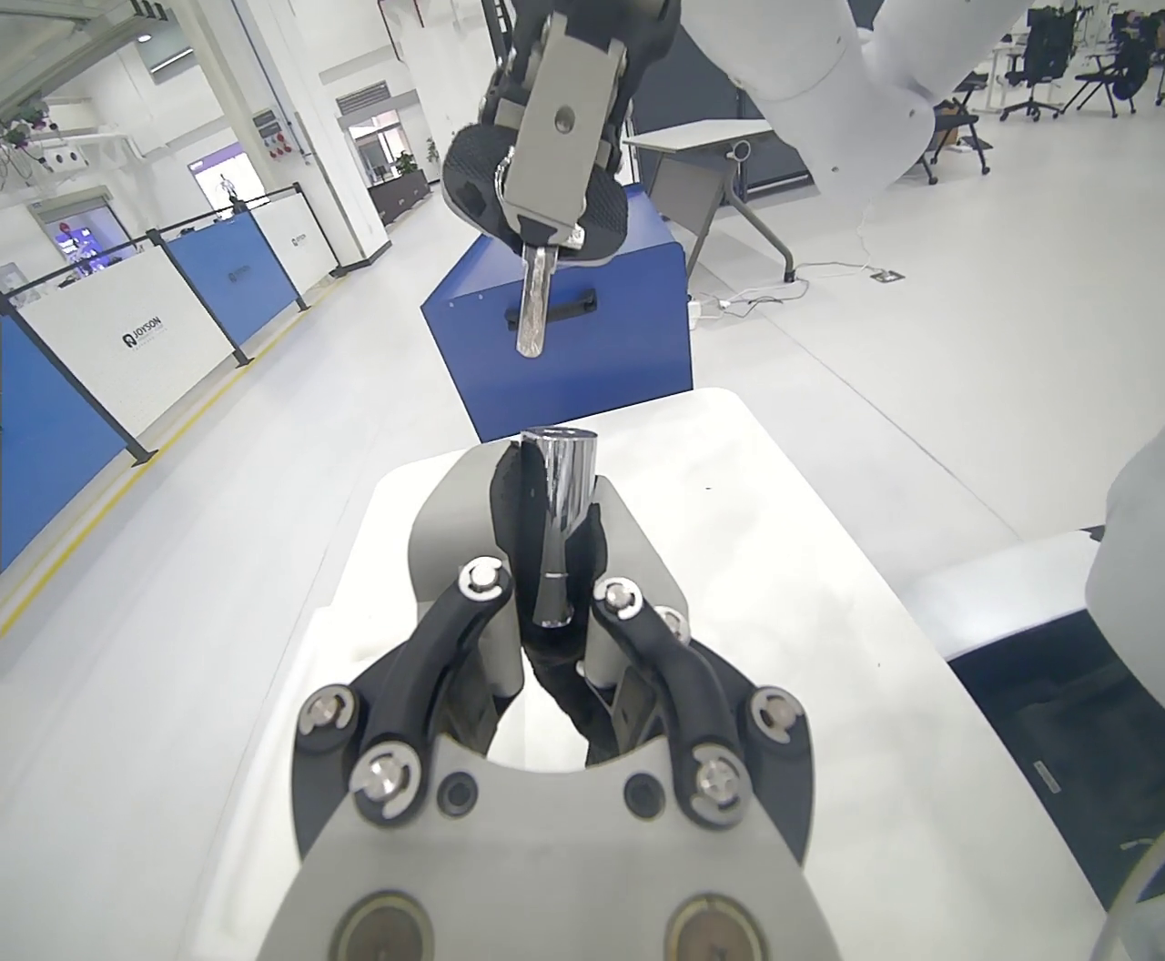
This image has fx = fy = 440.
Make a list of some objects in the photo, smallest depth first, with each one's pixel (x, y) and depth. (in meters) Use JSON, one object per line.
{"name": "blue box", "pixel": [633, 347], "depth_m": 0.691}
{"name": "white folding table", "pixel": [696, 168], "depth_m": 2.220}
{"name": "white partition panel", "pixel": [132, 331], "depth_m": 2.817}
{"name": "blue partition panel", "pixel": [230, 264], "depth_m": 3.793}
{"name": "white partition panel", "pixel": [287, 222], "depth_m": 4.675}

